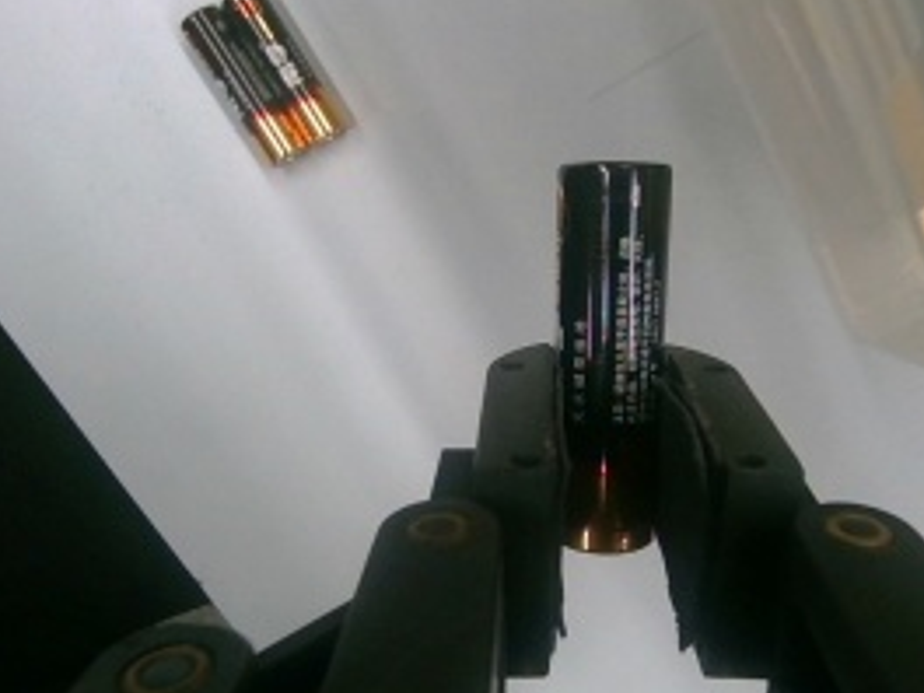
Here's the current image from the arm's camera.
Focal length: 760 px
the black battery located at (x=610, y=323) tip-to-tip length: 2 inches
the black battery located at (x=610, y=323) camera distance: 4 inches
